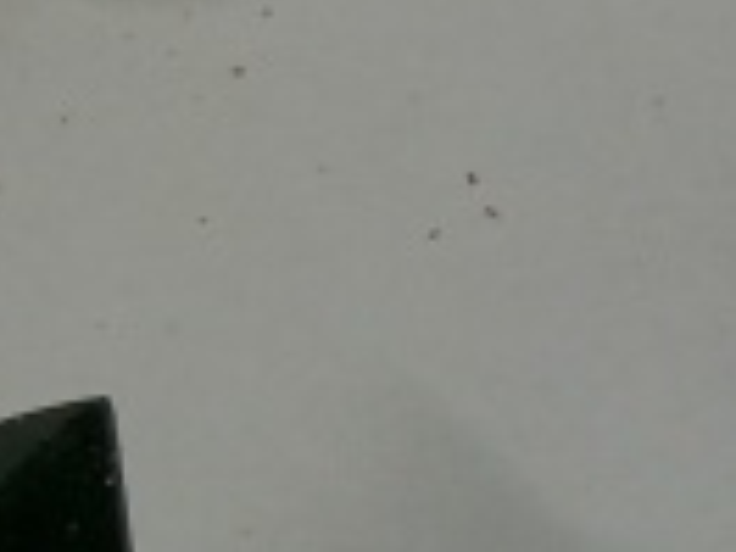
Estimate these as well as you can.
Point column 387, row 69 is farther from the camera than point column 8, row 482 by 3.4 in.
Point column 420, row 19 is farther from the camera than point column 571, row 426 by 1.6 in.
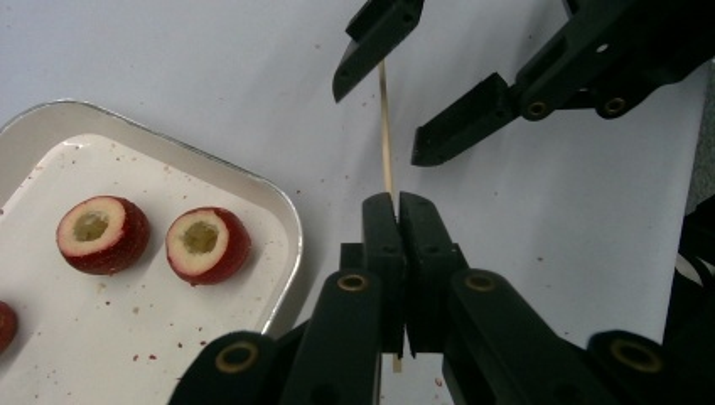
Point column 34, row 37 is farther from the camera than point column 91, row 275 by 1.9 in.
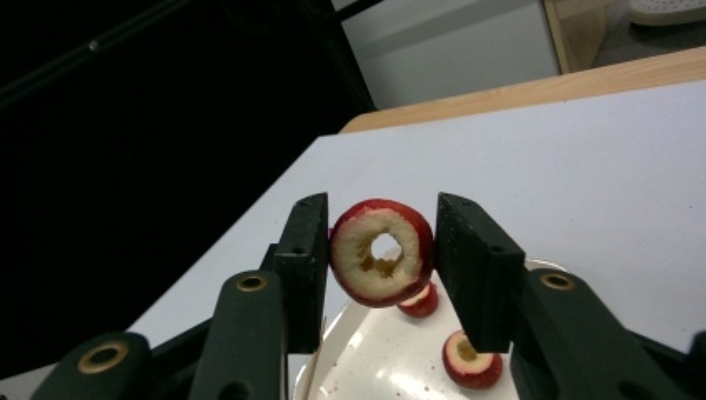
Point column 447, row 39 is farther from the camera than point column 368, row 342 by 49.6 in.
